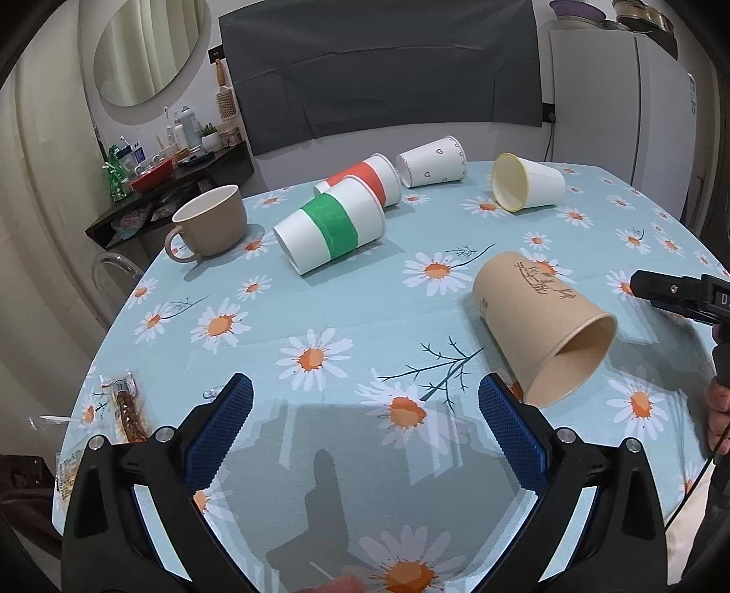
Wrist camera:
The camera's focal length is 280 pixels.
Does pixel (402,292) appear closer to the camera than pixel (308,62) in this picture? (yes/no)
Answer:
yes
Does pixel (461,191) appear closer to the camera than pixel (447,466) in this picture? (yes/no)
Answer:
no
Does pixel (423,130) appear closer to the camera than pixel (425,342) in this picture? (yes/no)
Answer:
no
What distance separates pixel (328,163) from the camera in inches?
Answer:
Roughly 38.1 in from the viewpoint.
